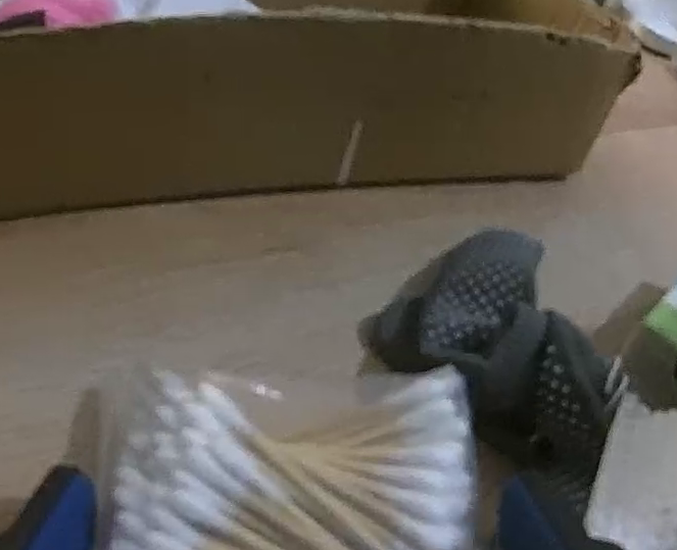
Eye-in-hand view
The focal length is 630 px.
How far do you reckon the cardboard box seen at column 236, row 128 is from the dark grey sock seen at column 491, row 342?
~9.6 cm
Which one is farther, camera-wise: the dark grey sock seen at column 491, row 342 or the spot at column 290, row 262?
the spot at column 290, row 262
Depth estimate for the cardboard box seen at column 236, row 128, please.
~18.1 cm
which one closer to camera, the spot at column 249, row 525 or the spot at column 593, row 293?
the spot at column 249, row 525
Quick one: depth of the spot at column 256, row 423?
~11.8 cm
